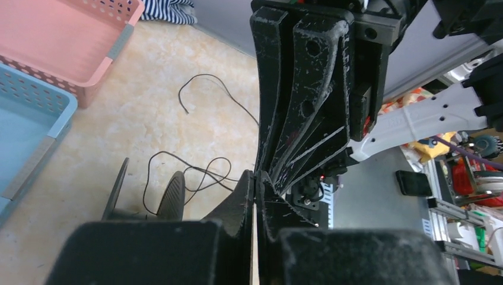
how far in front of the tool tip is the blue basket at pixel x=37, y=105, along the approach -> 20 cm
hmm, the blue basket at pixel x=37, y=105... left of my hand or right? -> left
